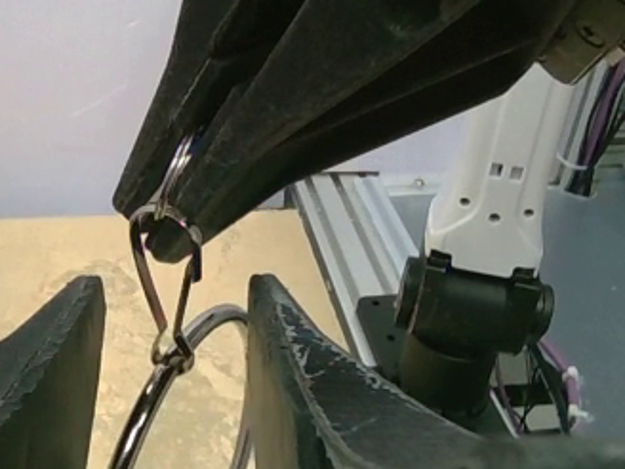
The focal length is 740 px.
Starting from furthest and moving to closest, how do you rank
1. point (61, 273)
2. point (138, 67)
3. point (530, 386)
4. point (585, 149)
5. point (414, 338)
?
point (585, 149), point (138, 67), point (61, 273), point (530, 386), point (414, 338)

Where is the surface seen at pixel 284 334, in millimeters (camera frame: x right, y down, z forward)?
(-4, 14, 110)

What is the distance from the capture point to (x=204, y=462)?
50.2cm

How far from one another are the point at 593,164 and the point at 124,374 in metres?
0.53

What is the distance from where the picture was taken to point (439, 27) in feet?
0.29

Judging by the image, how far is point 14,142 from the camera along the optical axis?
0.70 m

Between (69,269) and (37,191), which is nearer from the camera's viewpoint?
(69,269)

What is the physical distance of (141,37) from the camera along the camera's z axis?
0.67m

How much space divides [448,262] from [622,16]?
355 mm

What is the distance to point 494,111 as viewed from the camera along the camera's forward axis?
1.337 feet

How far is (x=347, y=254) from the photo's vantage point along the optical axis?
695 millimetres

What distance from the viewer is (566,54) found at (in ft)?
0.45

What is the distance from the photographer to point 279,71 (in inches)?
4.15

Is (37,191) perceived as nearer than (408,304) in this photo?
No

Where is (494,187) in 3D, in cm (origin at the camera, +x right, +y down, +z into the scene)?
(10.0, -2.7, 42.8)

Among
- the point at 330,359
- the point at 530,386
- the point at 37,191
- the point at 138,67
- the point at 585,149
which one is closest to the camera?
the point at 330,359

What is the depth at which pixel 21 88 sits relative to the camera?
2.193 ft

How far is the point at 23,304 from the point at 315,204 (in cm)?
30.2

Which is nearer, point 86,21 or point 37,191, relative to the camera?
point 86,21

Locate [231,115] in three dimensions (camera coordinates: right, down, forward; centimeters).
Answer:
(-1.3, -1.9, 11.4)

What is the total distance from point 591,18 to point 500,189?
0.32 meters

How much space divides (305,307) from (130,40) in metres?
0.29

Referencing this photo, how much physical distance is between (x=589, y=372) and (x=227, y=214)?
0.54 meters
